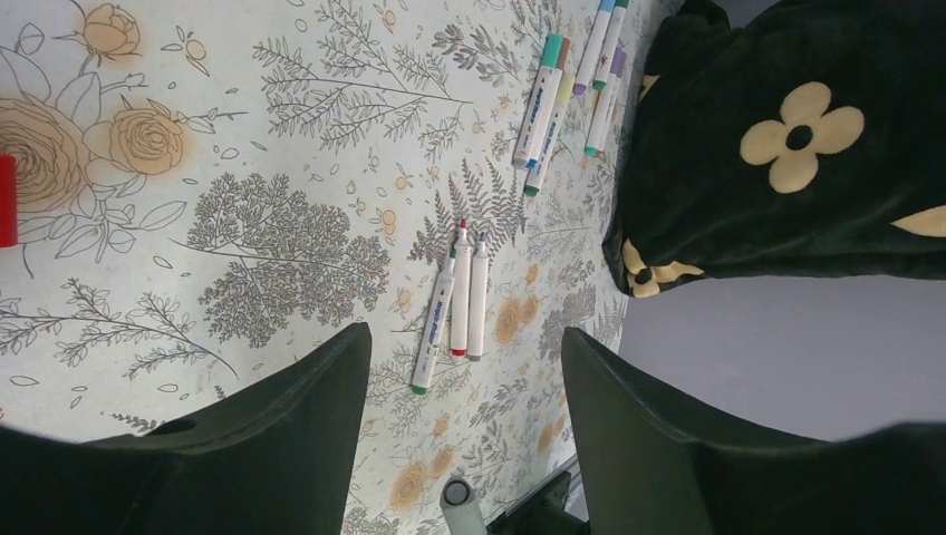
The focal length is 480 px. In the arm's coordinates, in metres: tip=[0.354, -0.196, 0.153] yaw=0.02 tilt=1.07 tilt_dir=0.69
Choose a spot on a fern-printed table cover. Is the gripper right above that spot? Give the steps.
Fern-printed table cover: at (258, 144)
Going straight down, the gripper lands at: (223, 260)
Offset right in the picture: about 0.024 m
Offset up in the picture: about 0.053 m
Picture right, in the arm's axes = (cos(yaw), sin(yaw)) = (cos(0.02), sin(0.02)) = (1.000, 0.020)
Picture up, in the arm's axes = (-sin(yaw), cos(yaw)) = (-0.020, 1.000)
Move = offset right * picture right + offset up * picture up = 0.024 * (1.000, 0.020) + 0.053 * (-0.020, 1.000) = (0.023, 0.053) m
Goal = tip + move = (0.354, -0.196) + (0.023, 0.053) = (0.377, -0.143) m
Length of the move = sqrt(0.023^2 + 0.053^2) = 0.058 m
Lined up (within 0.02 m)? 0.058 >= 0.02, so no
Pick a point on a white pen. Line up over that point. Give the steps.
White pen: at (481, 259)
Going straight down, the gripper lands at: (223, 260)
Offset right in the picture: about 0.202 m
Offset up in the picture: about -0.043 m
Picture right, in the arm's axes = (cos(yaw), sin(yaw)) = (cos(0.02), sin(0.02)) = (1.000, 0.020)
Picture up, in the arm's axes = (-sin(yaw), cos(yaw)) = (-0.020, 1.000)
Move = offset right * picture right + offset up * picture up = 0.202 * (1.000, 0.020) + (-0.043) * (-0.020, 1.000) = (0.203, -0.039) m
Goal = tip + move = (0.354, -0.196) + (0.203, -0.039) = (0.557, -0.235) m
Length of the move = sqrt(0.203^2 + (-0.039)^2) = 0.207 m
Already lined up (within 0.02 m)? 0.207 >= 0.02, so no
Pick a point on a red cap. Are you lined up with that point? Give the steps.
Red cap: at (11, 222)
Going straight down, the gripper lands at: (223, 260)
Offset right in the picture: about -0.071 m
Offset up in the picture: about 0.030 m
Picture right, in the arm's axes = (cos(yaw), sin(yaw)) = (cos(0.02), sin(0.02)) = (1.000, 0.020)
Picture up, in the arm's axes = (-sin(yaw), cos(yaw)) = (-0.020, 1.000)
Move = offset right * picture right + offset up * picture up = -0.071 * (1.000, 0.020) + 0.030 * (-0.020, 1.000) = (-0.072, 0.029) m
Goal = tip + move = (0.354, -0.196) + (-0.072, 0.029) = (0.282, -0.167) m
Length of the move = sqrt((-0.072)^2 + 0.029^2) = 0.078 m
Lined up (within 0.02 m)? 0.078 >= 0.02, so no
